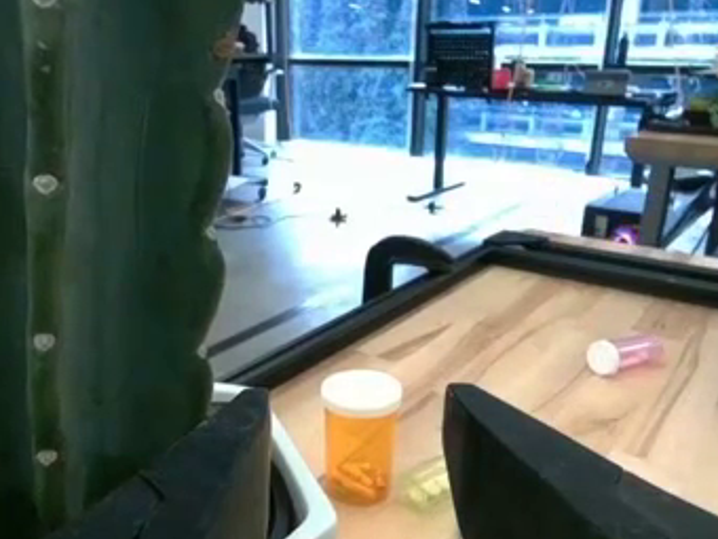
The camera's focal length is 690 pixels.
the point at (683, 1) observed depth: 3.9 m
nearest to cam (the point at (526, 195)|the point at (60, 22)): the point at (60, 22)
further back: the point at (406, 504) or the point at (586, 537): the point at (406, 504)
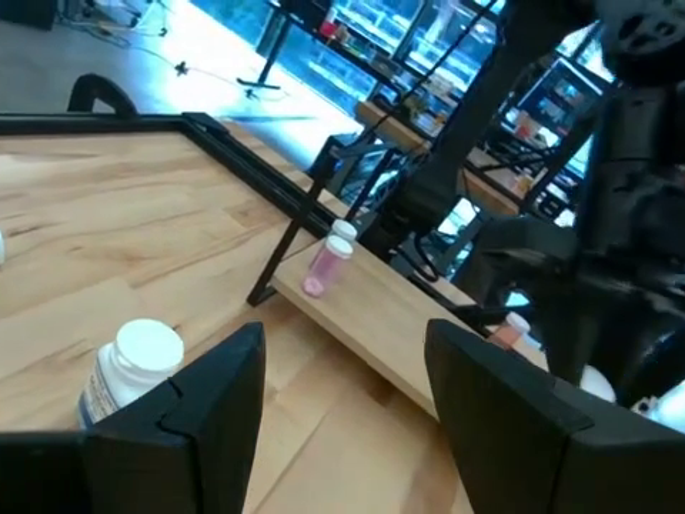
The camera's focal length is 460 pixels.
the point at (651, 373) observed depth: 0.6 m
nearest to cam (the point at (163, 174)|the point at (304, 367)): the point at (304, 367)
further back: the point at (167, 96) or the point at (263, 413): the point at (167, 96)
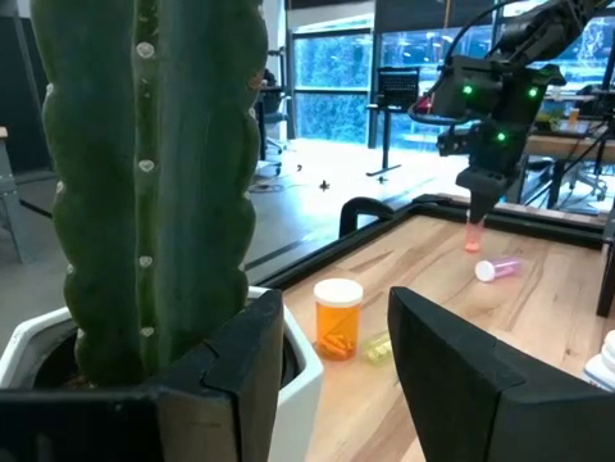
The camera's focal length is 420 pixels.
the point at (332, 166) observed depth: 4.9 m
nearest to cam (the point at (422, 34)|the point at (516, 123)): the point at (516, 123)
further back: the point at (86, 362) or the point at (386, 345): the point at (386, 345)
